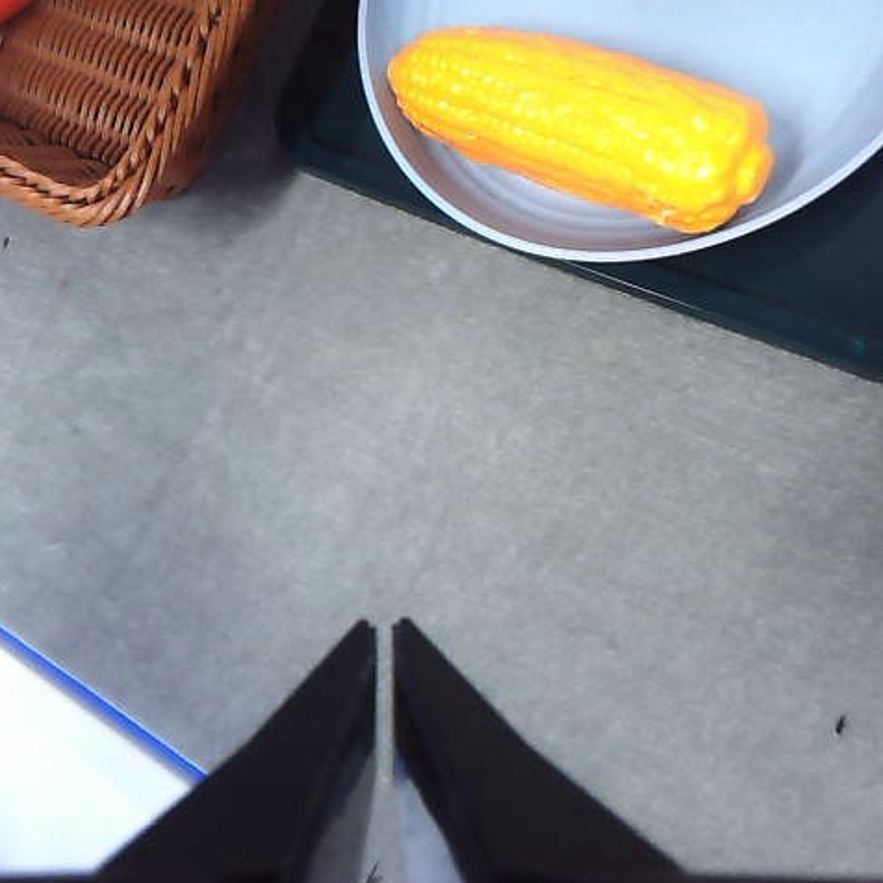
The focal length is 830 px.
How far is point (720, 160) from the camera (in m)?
0.24
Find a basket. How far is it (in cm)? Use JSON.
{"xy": [82, 110], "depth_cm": 37.7}
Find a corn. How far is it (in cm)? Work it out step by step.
Pixel: (611, 128)
Edge pixels: (395, 56), (765, 179)
Size in the image = sqrt((765 - 395)^2 + (179 - 56)^2) = 390 px
True size: about 13.2 cm
Depth = focal length * true size / size in the image = 830 * 13.2 / 390 = 28.1 cm
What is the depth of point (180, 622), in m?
0.33
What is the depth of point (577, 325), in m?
0.30
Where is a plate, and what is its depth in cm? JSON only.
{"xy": [841, 69], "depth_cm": 27.3}
